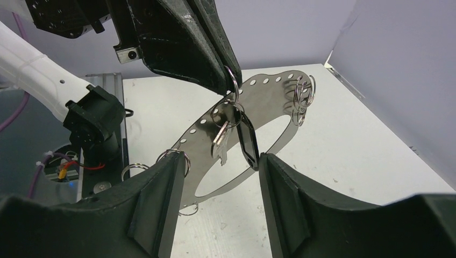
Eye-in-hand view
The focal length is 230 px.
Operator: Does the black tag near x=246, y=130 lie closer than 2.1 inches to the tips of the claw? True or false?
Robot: True
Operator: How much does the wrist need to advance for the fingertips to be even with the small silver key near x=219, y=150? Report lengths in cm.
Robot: In the gripper's forward direction, the gap from the tips to the small silver key near x=219, y=150 measures 0.6 centimetres.
